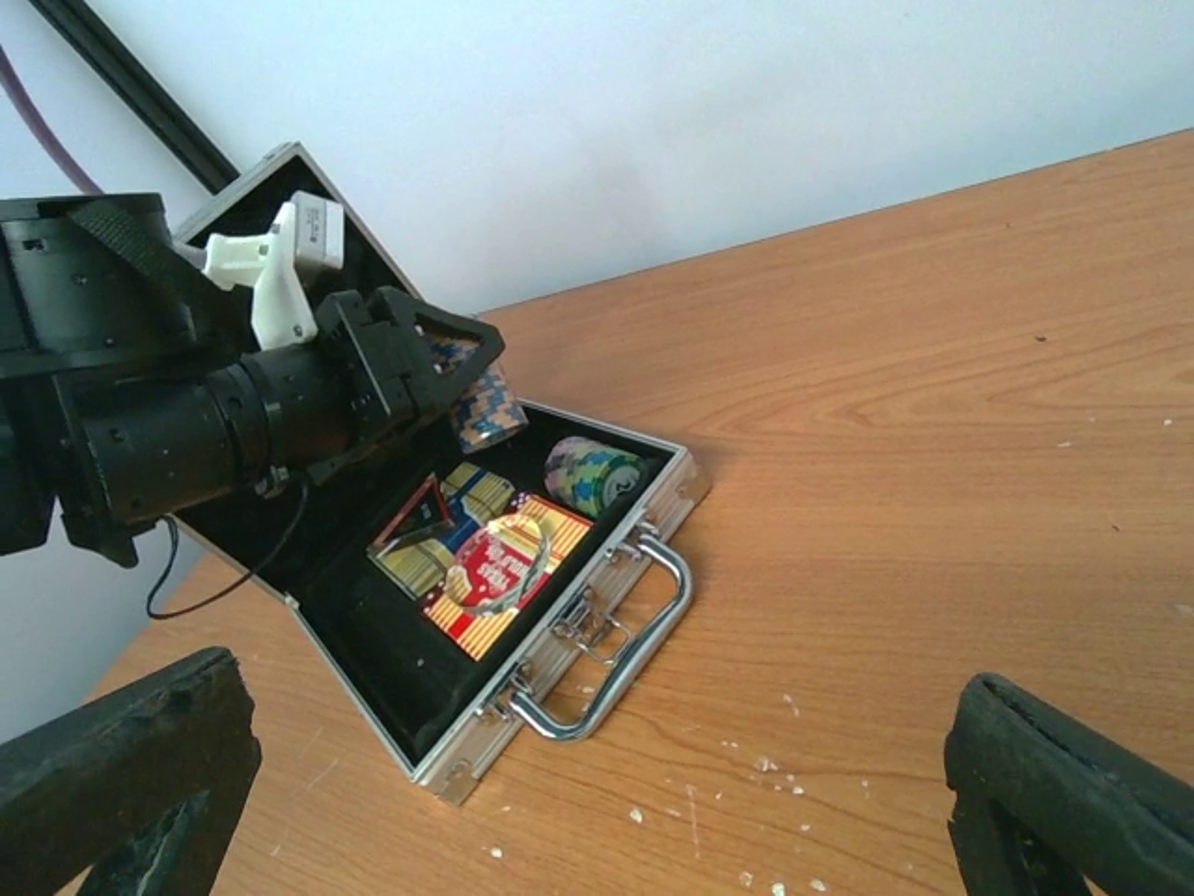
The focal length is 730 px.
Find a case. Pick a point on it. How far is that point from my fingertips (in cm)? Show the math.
Where the fingertips would meet: pixel (607, 693), depth ≈ 9.6 cm
Case: pixel (444, 710), depth ≈ 33.6 cm
Ahead = object depth − fingertip depth = 33.6 − 9.6 = 24.0 cm
Right of the fingertips ≈ -7.1 cm
Down from the fingertips ≈ 9.0 cm
Straight-line distance = √(ahead² + right² + down²) = √(24.0² + (-7.1)² + 9.0²) = 26.6 cm
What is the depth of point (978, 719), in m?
0.09
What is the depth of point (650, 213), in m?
0.61
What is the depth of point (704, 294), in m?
0.55
